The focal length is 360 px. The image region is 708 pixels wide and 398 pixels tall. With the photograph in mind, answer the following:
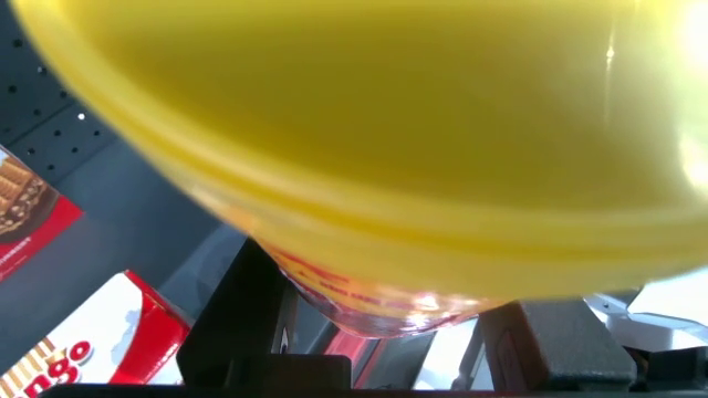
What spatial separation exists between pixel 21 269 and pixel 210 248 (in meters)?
0.147

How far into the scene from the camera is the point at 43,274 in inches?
11.76

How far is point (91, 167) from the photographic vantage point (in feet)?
1.141

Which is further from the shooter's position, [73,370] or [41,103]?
[41,103]

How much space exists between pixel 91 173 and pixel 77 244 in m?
0.072

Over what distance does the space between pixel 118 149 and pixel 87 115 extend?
0.128 feet

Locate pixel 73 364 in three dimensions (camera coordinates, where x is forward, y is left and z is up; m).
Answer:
(0.158, 0.122, -0.070)

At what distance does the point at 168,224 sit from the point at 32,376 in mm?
178

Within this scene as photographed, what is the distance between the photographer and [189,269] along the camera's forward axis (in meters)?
0.315

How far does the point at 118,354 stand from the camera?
0.509ft

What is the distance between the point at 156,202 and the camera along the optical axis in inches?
13.36

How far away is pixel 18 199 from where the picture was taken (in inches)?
10.60

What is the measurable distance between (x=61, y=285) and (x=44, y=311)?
0.021 meters

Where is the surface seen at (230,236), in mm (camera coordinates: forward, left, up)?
(333, 112, -30)

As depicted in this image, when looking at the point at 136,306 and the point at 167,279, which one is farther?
the point at 167,279

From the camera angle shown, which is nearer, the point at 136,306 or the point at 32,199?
the point at 136,306

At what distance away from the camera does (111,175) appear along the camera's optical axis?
1.137 ft

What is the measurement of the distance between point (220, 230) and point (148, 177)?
0.091 m

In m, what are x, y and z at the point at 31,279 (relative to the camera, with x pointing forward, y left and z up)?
(0.296, 0.261, -0.062)

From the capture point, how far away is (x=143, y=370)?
0.155 metres

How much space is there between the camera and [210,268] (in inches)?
12.49
